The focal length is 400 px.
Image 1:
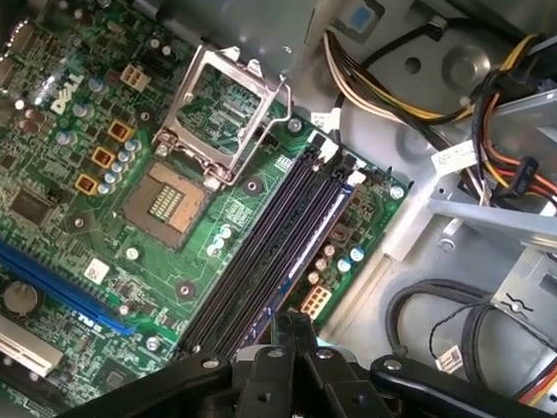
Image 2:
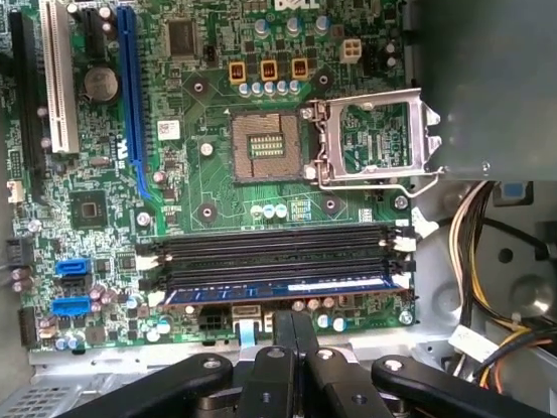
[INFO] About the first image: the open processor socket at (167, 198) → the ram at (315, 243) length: 9 cm
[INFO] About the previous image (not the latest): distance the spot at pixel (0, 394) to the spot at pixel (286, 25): 27 cm
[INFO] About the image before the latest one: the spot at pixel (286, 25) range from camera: 14 cm
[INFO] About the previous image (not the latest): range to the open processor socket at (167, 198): 23 cm
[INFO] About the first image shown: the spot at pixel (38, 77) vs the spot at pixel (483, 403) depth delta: 13 cm
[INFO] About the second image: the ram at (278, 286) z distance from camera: 23 cm
